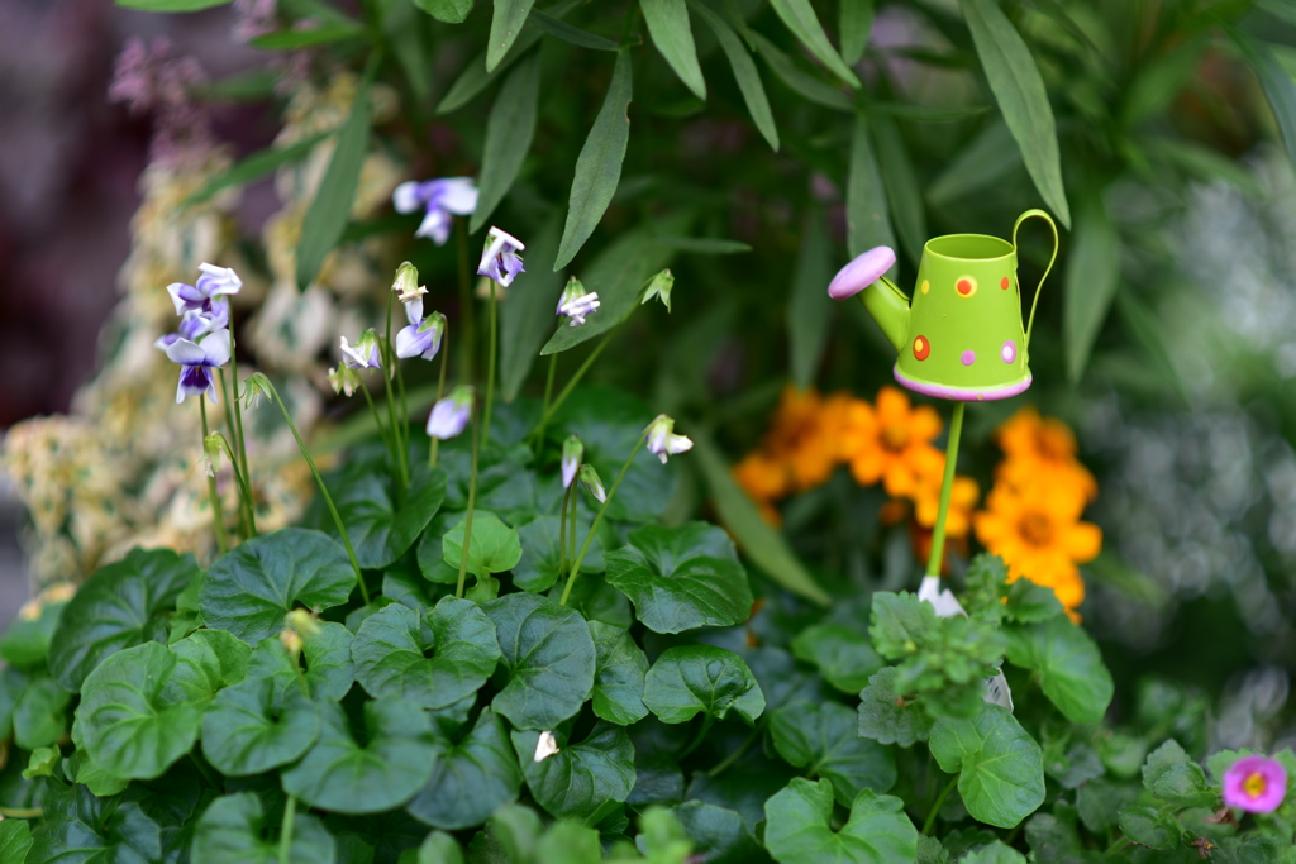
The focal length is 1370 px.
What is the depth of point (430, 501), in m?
0.327
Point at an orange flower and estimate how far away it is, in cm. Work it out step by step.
Position in the image: (1040, 535)
Endpoints: (994, 487), (1084, 598)
Apparent size = sqrt((1084 - 994)^2 + (598 - 487)^2) = 143 px
Real size: about 4.3 cm
Depth = focal length * real size / apparent size = 1370 * 4.3 / 143 = 41.2 cm
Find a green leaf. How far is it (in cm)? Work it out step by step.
Position in the image: (598, 163)
Endpoints: (567, 265), (629, 52)
Apparent size = sqrt((629 - 567)^2 + (265 - 52)^2) = 222 px
Real size: about 5.1 cm
Depth = focal length * real size / apparent size = 1370 * 5.1 / 222 = 31.5 cm
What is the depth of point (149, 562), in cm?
34.1
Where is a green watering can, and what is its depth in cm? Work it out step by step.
Position in the image: (953, 314)
Endpoints: (839, 272), (1028, 342)
Apparent size = sqrt((1028 - 839)^2 + (342 - 272)^2) = 202 px
Real size: about 4.6 cm
Depth = focal length * real size / apparent size = 1370 * 4.6 / 202 = 31.2 cm
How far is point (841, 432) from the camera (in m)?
0.436
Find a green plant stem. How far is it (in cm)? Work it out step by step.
Position in the image: (320, 485)
Endpoints: (258, 373), (367, 604)
Apparent size = sqrt((367 - 258)^2 + (604 - 373)^2) = 255 px
Real size: about 5.9 cm
Depth = focal length * real size / apparent size = 1370 * 5.9 / 255 = 31.7 cm
